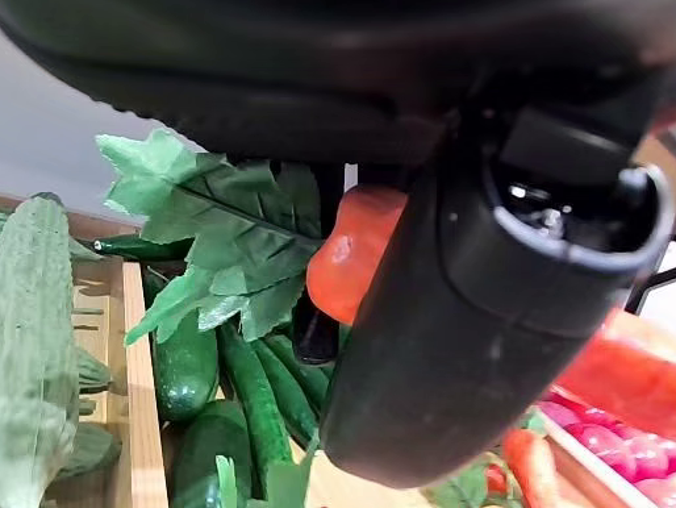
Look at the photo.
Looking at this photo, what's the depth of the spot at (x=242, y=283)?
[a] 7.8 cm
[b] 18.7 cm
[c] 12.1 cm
c
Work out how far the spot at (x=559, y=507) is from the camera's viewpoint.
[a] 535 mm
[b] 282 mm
b
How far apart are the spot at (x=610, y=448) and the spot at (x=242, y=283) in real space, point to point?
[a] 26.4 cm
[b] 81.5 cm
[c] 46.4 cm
c
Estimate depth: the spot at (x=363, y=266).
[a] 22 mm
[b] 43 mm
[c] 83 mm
c
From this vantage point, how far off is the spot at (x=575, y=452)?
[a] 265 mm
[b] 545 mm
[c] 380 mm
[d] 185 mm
c
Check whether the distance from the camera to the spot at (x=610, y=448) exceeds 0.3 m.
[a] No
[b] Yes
b
